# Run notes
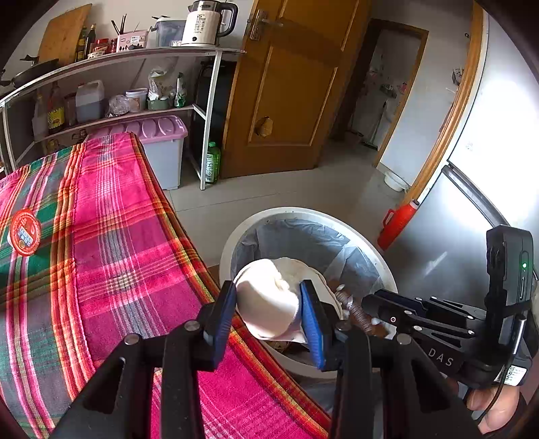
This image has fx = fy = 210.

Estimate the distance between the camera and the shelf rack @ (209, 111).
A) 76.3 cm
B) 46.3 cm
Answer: A
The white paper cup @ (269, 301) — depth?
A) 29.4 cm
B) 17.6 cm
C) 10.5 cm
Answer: C
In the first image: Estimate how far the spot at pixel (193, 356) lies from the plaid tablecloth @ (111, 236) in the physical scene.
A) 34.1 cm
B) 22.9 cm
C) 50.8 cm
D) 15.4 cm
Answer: D
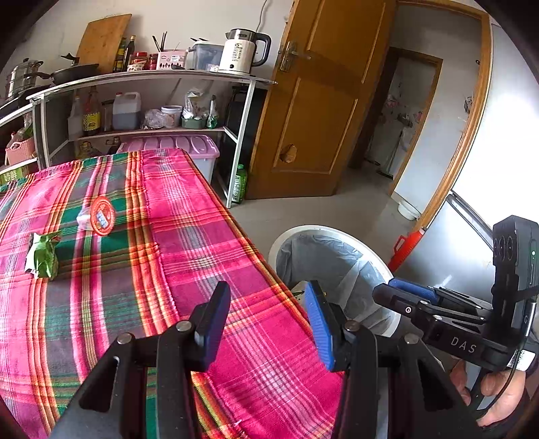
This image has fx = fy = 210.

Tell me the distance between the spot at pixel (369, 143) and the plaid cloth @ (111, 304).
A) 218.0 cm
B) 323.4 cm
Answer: B
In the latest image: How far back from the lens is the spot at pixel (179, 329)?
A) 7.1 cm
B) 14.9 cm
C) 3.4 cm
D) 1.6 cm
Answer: A
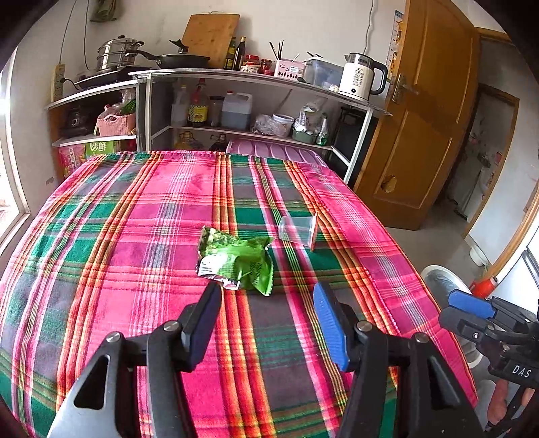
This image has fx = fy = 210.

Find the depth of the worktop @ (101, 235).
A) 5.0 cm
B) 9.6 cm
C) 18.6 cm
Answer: C
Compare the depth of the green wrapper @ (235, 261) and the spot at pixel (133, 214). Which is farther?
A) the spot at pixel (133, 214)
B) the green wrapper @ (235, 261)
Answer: A
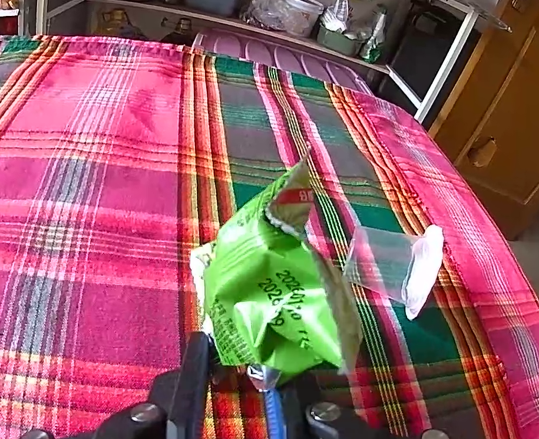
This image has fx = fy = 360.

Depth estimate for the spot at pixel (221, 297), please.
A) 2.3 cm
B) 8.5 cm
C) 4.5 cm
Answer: B
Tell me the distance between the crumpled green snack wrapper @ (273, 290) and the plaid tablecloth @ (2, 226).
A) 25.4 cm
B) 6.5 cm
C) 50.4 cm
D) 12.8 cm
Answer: D
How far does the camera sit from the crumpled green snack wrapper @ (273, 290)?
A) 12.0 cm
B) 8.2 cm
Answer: B
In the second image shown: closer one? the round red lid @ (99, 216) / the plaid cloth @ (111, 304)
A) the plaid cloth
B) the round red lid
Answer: A
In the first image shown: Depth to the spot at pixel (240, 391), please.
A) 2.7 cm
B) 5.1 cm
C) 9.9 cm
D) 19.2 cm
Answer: C
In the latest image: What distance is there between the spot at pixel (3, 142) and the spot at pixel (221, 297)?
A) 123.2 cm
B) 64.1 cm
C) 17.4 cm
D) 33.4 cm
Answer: C
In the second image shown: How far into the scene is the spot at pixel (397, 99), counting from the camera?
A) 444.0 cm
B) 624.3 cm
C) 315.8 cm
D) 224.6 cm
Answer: D
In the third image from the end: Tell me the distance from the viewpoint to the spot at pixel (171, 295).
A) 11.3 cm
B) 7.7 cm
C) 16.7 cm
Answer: C
